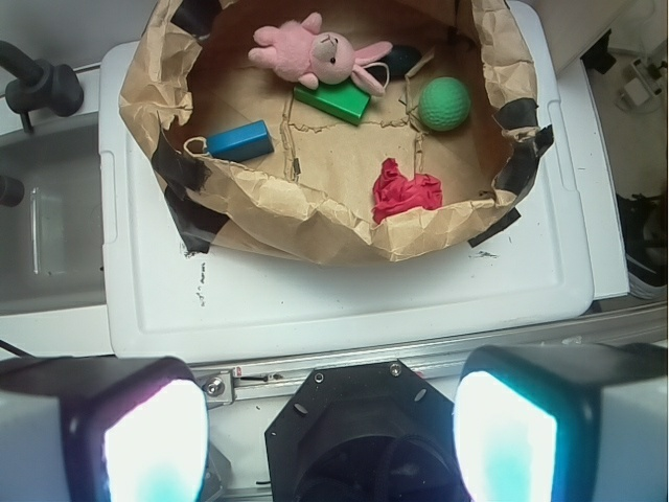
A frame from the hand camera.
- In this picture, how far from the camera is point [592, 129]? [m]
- around 0.302 m
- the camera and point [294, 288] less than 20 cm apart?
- no
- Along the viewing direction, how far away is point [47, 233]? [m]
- around 0.314 m
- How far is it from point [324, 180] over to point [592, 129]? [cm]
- around 25.8 cm
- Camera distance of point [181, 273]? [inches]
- around 11.7 in
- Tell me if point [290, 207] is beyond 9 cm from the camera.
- yes
